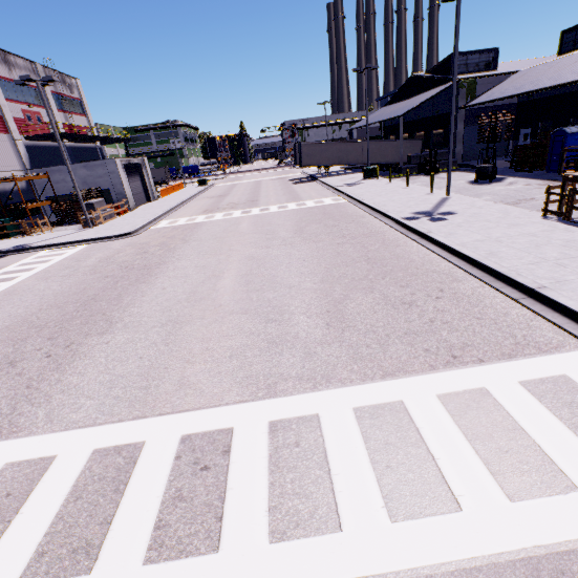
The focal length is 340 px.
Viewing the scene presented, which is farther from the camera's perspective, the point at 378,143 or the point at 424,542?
the point at 378,143

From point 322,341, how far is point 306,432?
261 centimetres

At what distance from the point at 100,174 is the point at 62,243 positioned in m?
13.4

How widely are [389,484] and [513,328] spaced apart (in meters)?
4.69

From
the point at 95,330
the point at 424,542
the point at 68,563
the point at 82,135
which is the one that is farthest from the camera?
the point at 82,135

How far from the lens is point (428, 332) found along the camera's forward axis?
7225 mm

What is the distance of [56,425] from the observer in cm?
609

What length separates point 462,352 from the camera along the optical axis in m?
6.39

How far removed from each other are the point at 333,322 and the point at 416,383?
2794 mm

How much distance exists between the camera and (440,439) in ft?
15.3

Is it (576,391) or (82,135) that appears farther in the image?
(82,135)

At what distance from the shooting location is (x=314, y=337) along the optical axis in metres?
7.67

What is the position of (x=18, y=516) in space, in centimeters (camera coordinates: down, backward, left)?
(302, -449, 358)

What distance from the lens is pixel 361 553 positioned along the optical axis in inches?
138

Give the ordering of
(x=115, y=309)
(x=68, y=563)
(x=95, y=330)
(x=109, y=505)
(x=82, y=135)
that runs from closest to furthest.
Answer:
(x=68, y=563) < (x=109, y=505) < (x=95, y=330) < (x=115, y=309) < (x=82, y=135)

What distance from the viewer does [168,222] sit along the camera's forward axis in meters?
25.9

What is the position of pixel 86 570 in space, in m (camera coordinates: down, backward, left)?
(3.14, -3.75, 2.25)

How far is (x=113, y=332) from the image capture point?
9.35m

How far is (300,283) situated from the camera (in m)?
10.8

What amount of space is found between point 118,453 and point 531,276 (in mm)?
9890

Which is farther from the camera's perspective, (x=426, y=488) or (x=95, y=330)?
(x=95, y=330)

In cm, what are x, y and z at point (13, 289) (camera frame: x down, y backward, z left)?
(1, -1461, 1170)

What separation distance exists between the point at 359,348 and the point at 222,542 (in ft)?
13.9
